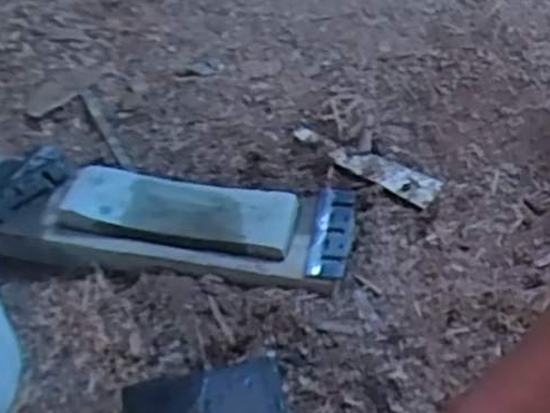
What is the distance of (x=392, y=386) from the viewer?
54.0 centimetres

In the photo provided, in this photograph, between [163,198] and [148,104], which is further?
[148,104]

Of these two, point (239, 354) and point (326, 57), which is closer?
point (239, 354)

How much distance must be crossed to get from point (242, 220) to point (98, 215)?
11.0 cm

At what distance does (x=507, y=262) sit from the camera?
23.71 inches

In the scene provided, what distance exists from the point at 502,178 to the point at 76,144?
38.6 cm

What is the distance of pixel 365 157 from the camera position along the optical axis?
26.99 inches

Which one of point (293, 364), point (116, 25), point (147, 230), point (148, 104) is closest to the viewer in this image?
point (293, 364)

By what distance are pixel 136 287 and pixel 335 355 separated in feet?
0.529

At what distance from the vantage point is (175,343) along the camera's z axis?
578 millimetres

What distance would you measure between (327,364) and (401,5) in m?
0.439

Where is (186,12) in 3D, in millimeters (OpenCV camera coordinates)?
(-97, -213, 898)

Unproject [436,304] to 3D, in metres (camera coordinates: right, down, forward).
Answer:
(0.116, 0.070, 0.580)

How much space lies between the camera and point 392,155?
27.00 inches

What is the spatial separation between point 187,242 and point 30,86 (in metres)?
0.321

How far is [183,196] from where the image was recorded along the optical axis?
62.9cm

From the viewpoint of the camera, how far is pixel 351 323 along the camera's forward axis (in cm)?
57.5

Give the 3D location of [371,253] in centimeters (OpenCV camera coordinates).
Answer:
(7.4, 3.6, 62.3)

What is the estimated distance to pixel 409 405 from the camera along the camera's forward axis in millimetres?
528

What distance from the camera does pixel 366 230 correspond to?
2.096 feet

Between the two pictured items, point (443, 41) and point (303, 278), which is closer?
point (303, 278)

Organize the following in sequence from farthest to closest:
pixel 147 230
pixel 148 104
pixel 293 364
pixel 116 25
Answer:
pixel 116 25 → pixel 148 104 → pixel 147 230 → pixel 293 364

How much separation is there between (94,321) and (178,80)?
28.5 cm
